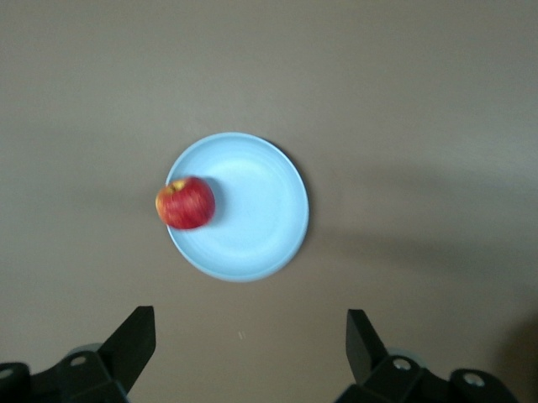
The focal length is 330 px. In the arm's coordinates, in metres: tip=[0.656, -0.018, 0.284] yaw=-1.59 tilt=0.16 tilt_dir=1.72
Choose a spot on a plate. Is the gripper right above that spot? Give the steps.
Plate: at (253, 211)
Going straight down, the gripper lands at: (296, 227)
Gap right in the picture ≈ -0.059 m
Gap up in the picture ≈ 0.021 m
Picture right, in the arm's axes = (cos(yaw), sin(yaw)) = (cos(-1.59), sin(-1.59)) = (-0.019, -1.000)
Picture up, in the arm's axes = (-sin(yaw), cos(yaw)) = (1.000, -0.019)
Move = gap right × picture right + gap up × picture up = -0.059 × (-0.019, -1.000) + 0.021 × (1.000, -0.019) = (0.022, 0.059) m
Target = tip + move = (0.656, -0.018) + (0.022, 0.059) = (0.678, 0.041) m
Length of the move = √(0.022² + 0.059²) = 0.063 m
Lined up (within 0.02 m)? 0.063 ≥ 0.02, so no
